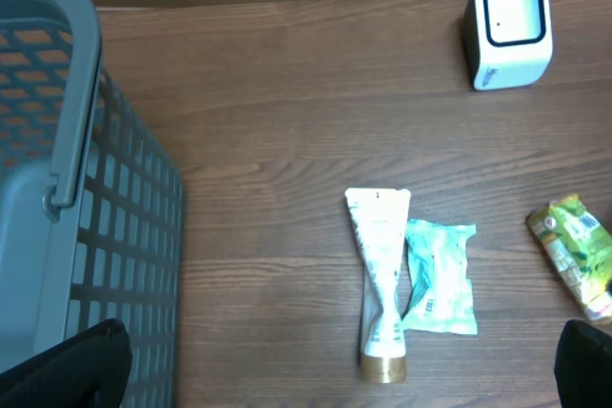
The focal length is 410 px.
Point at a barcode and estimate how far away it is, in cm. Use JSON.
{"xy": [588, 220], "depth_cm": 43.7}
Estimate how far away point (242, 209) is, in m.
0.512
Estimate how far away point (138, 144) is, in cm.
36.1
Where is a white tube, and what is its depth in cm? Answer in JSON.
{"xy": [377, 204], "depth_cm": 47.3}
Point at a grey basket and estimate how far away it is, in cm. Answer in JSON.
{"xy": [60, 192], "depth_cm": 22.8}
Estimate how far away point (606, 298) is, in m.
0.418
